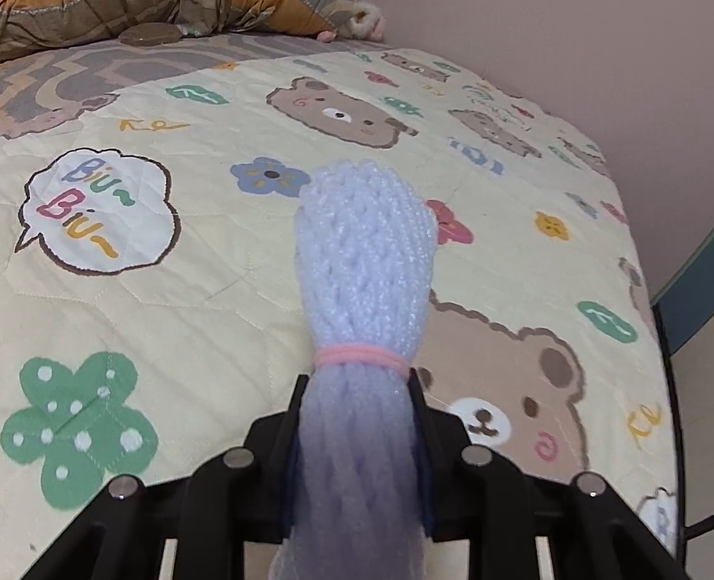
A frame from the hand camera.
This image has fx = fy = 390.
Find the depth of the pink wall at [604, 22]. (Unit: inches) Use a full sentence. The camera sees the pink wall at [604, 22] at a depth of 37.1 in.
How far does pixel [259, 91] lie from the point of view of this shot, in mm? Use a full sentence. The estimated depth of pixel [259, 91] from the camera is 529 mm.
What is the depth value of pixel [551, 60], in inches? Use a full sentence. Relative to the camera, pixel [551, 60] sits at a depth of 45.1 in.
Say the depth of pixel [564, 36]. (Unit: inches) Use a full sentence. Relative to the camera, pixel [564, 36] sits at a depth of 41.7 in.
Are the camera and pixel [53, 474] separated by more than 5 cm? Yes.
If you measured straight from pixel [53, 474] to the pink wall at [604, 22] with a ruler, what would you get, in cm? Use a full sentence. The pink wall at [604, 22] lies at a distance from pixel [53, 474] of about 173.1 cm.
